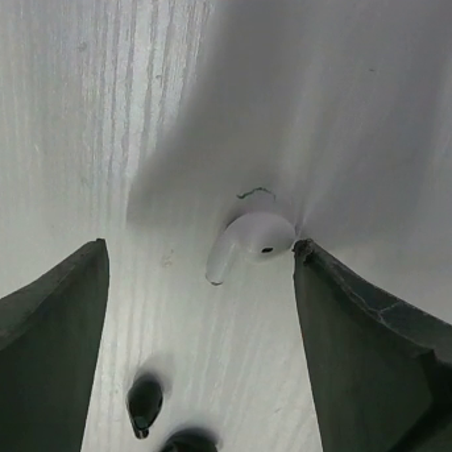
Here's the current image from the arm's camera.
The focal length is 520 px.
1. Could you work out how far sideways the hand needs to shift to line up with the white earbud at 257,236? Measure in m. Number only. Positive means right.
0.017
